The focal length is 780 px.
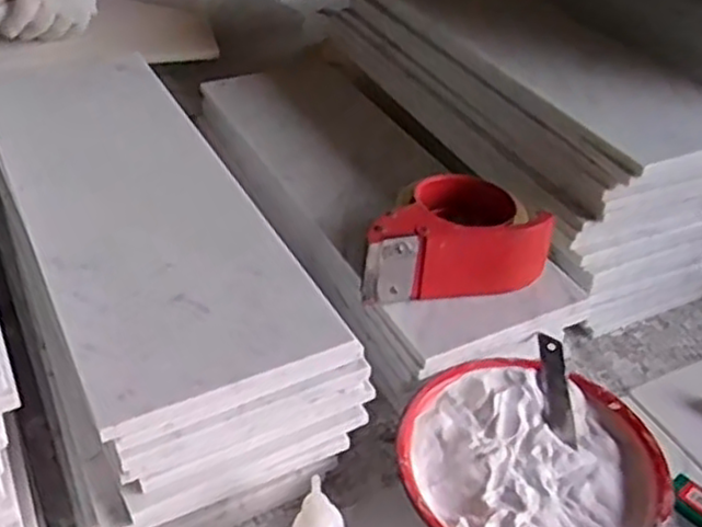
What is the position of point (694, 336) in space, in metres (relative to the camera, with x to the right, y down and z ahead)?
(0.296, 0.063, 0.674)

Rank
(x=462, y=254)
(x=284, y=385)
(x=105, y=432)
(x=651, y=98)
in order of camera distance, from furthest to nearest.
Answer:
1. (x=651, y=98)
2. (x=462, y=254)
3. (x=284, y=385)
4. (x=105, y=432)

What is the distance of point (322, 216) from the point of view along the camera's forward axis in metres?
0.659

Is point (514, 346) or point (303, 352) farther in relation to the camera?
point (514, 346)

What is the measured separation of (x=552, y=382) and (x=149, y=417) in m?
0.279

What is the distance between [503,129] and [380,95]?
0.208 metres

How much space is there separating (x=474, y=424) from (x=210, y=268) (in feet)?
0.669

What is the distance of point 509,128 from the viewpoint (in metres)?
0.682

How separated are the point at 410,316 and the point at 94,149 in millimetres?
289

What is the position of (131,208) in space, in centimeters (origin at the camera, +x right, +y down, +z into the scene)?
(-16.0, -4.0, 57.5)

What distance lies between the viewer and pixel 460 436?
0.523m

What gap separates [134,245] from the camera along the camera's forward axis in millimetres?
539

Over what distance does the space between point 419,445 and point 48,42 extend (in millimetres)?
695

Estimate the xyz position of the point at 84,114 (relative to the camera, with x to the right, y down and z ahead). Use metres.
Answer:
(-0.231, -0.130, 0.679)

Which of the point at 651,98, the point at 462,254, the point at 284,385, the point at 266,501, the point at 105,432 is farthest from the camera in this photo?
the point at 651,98

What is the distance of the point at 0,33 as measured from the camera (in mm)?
911

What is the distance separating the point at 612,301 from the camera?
0.668m

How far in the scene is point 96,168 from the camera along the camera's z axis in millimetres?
612

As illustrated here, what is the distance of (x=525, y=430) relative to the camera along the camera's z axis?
0.525 m

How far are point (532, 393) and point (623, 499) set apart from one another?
87 mm

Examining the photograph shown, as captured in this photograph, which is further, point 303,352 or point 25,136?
point 25,136

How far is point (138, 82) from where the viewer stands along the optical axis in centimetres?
72.8

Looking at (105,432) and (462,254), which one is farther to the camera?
(462,254)
